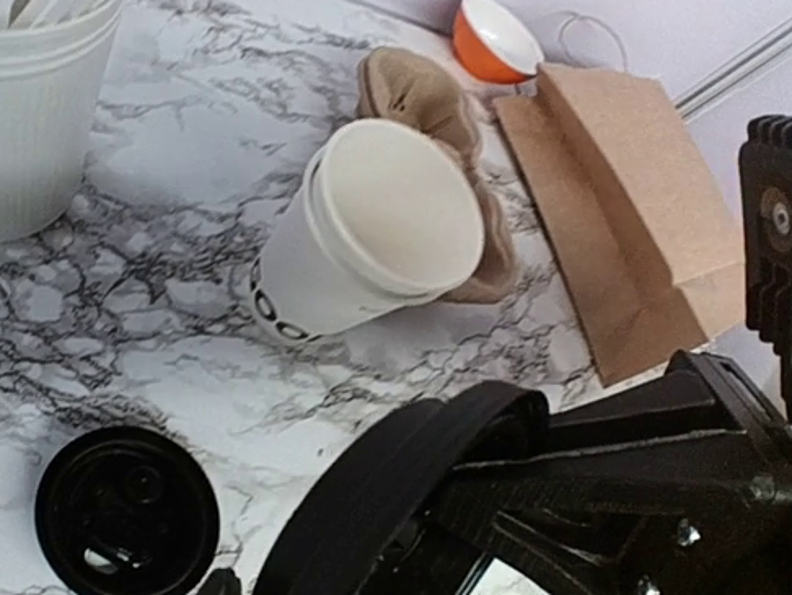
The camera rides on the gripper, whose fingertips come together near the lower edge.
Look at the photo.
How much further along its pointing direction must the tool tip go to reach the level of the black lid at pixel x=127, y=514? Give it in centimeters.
12.1 cm.
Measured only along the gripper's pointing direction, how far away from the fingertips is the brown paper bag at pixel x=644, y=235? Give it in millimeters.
343 mm.
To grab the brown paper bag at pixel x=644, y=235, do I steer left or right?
Right.
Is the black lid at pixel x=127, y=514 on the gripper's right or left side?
Left.
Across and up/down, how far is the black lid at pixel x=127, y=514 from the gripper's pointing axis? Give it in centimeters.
Left: 9.5 cm, down: 11.1 cm.
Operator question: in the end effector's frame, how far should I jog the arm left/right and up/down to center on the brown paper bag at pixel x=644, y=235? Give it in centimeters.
Right: 28.2 cm, down: 3.3 cm.
